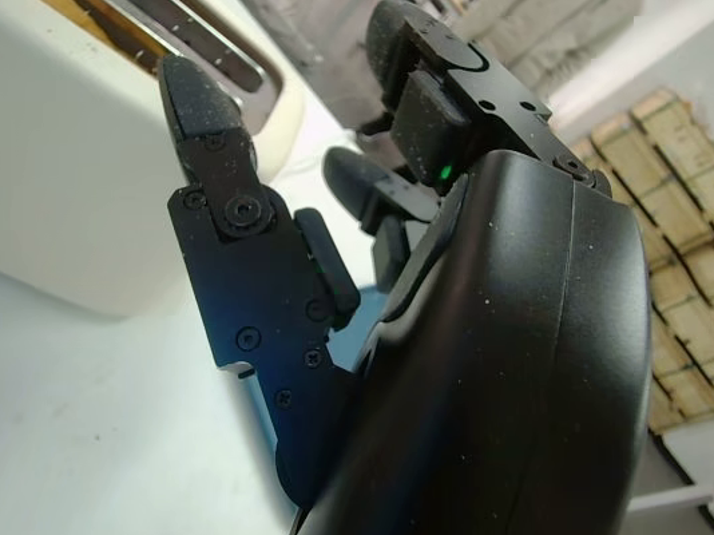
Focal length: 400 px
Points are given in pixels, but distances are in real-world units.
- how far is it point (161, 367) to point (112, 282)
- 7cm
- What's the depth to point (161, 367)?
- 27cm
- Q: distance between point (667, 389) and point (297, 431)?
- 410cm
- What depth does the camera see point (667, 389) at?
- 319cm
